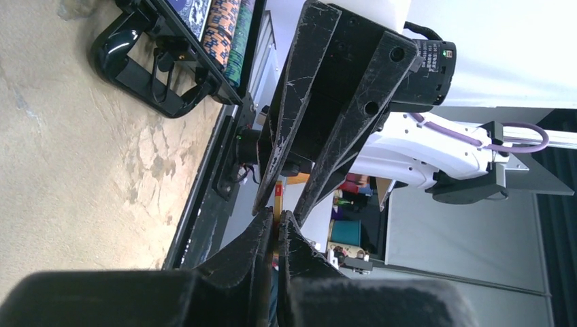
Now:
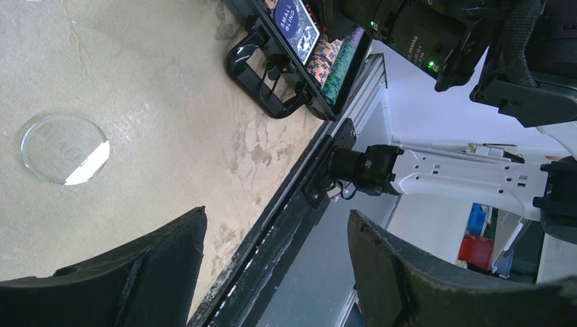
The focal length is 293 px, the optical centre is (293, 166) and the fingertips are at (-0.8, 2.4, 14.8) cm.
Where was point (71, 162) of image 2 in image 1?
out of view
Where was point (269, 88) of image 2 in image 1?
[164, 84]
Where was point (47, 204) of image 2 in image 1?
out of view
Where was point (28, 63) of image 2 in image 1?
out of view
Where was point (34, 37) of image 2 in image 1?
out of view
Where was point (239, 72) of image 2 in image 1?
[118, 70]
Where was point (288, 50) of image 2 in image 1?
[186, 32]
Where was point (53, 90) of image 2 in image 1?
out of view
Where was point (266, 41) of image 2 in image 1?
[153, 22]
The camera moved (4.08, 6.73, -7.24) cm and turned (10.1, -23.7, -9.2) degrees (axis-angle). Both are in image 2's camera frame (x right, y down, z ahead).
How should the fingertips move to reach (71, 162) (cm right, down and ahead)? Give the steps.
In image 1: out of view, so can't triangulate
Depth ≈ 24.4 cm
Right of the camera ≈ -18.7 cm
Down from the camera ≈ -0.3 cm
Offset = (right, down, depth) - fingertips = (-18.7, -0.3, 24.4) - (-0.8, 2.4, 14.8) = (-17.9, -2.7, 9.6) cm
Would closing now pinch that exact spot? no
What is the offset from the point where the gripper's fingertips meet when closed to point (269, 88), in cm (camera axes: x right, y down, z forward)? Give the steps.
In image 1: (164, 84)
Lens distortion: small
Without the rotation = (164, 84) rotated by (-10.1, 23.7, 9.2) degrees = (303, 134)
Disparity in y = 134 - 88 = 46 px
Pixels from centre = 134 - 166 = -32 px
Depth = (focal length * move down - pixels from centre * move ahead) / disparity = (293 * 6.73 - (-32) * (-7.24)) / 46 = (1971.89 - 231.68) / 46 = 1740.21 / 46 = 37.8 cm
Right of the camera = (x - centre x) * depth / focal length = (269 - 293) * 37.8 / 293 = -3.1 cm
Down from the camera = (y - centre y) * depth / focal length = (88 - 166) * 37.8 / 293 = -10.1 cm
Offset = (right, down, depth) - fingertips = (-3.1, -10.1, 37.8) - (-0.8, 2.4, 14.8) = (-2.3, -12.5, 23.0) cm
Would closing now pinch that exact spot? no
